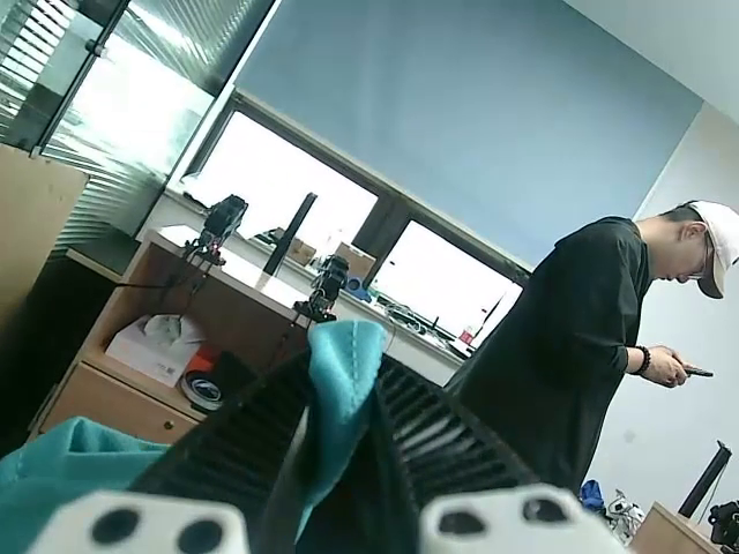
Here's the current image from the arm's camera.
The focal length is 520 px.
i need the depth for the spot at pixel (99, 240)
1.76 meters
how far is the spot at pixel (306, 154) from the spot at pixel (54, 204) in real life
1.24 meters
Compute the depth of the spot at pixel (306, 154) in camera coordinates.
2.42 meters
camera distance: the spot at pixel (29, 297) less than the spot at pixel (185, 458)? Answer yes or no.
no
Give me the range from the camera to the spot at pixel (71, 233).
1.54 meters
Along the viewing direction, how far away is the spot at pixel (498, 49)?
2.37 meters
